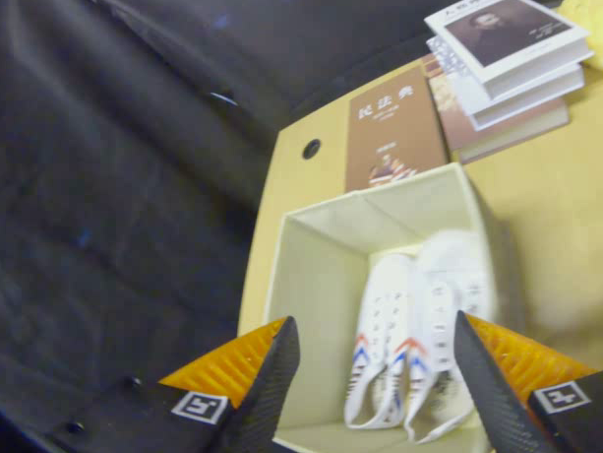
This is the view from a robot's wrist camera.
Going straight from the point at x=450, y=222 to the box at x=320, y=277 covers 0.16 meters.
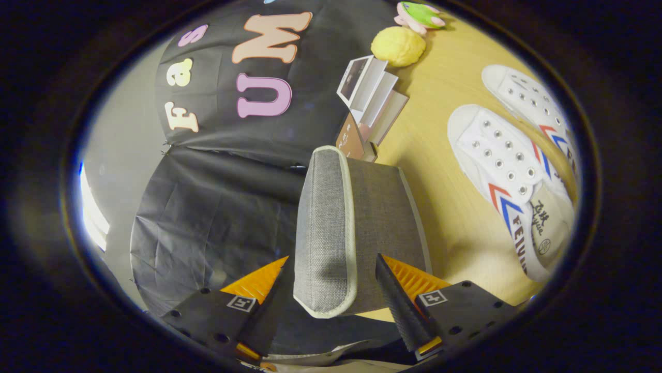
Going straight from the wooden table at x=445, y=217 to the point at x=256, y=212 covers 0.95 meters.
